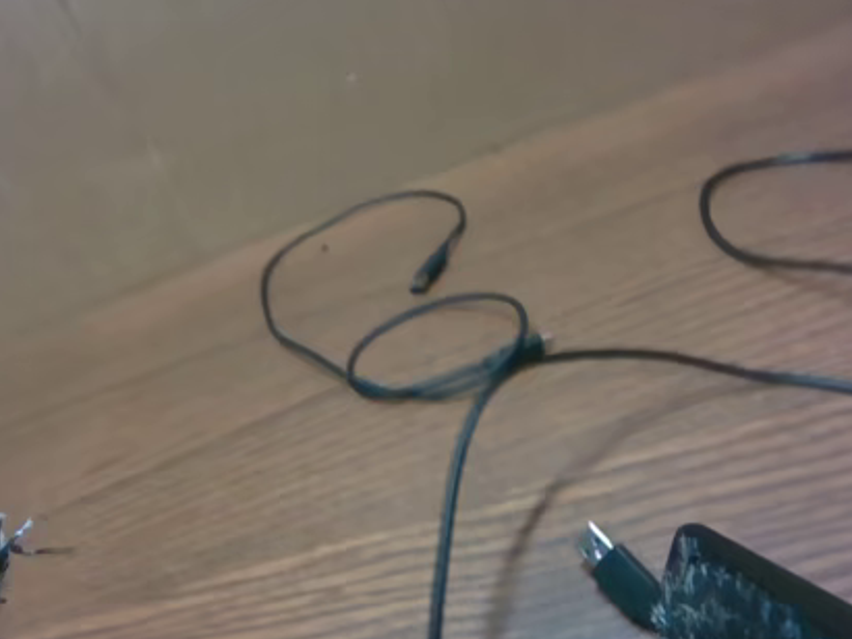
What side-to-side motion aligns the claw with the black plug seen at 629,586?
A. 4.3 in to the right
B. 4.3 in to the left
A
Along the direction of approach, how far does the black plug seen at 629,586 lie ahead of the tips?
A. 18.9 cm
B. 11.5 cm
B
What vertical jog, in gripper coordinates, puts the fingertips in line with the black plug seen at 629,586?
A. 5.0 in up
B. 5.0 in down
B
